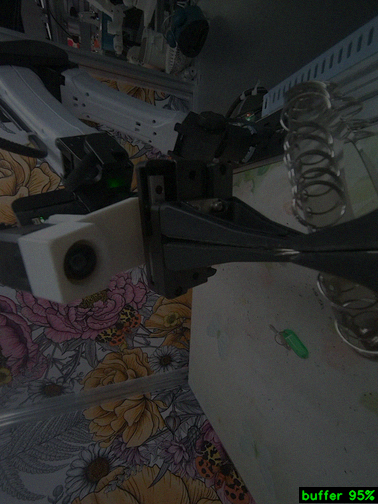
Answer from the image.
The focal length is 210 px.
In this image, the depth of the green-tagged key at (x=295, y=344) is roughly 35.4 cm.
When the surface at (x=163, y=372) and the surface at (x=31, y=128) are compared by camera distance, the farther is the surface at (x=163, y=372).
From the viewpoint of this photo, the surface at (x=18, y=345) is 62.8 cm away.
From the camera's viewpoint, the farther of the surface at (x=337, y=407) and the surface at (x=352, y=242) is the surface at (x=337, y=407).
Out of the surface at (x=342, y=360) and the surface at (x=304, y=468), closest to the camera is the surface at (x=342, y=360).
